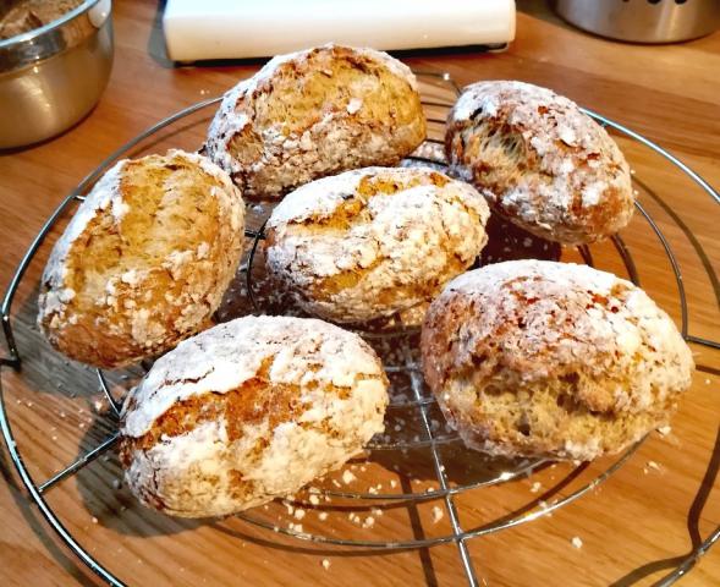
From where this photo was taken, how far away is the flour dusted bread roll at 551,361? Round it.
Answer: That's 15 inches.
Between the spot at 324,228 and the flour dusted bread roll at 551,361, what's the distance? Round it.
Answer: Looks like 5 inches.
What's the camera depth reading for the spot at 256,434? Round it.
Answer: Maybe 15 inches.
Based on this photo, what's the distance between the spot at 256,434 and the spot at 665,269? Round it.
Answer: Roughly 10 inches.
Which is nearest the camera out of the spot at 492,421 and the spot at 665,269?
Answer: Going with the spot at 492,421.
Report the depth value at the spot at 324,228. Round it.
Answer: It's about 18 inches away.
